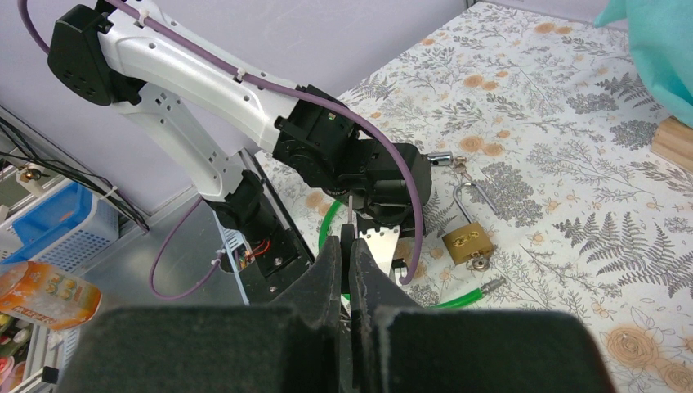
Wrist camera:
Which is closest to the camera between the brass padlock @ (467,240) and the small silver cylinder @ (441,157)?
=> the brass padlock
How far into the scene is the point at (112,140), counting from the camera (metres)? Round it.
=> roughly 0.73 m
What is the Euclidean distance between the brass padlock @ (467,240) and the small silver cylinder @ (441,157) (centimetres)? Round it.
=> roughly 17 cm
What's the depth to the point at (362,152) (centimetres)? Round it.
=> roughly 37 cm
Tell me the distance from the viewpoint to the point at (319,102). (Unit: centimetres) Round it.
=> roughly 35 cm
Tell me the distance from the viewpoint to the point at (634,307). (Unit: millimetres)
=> roughly 385 mm
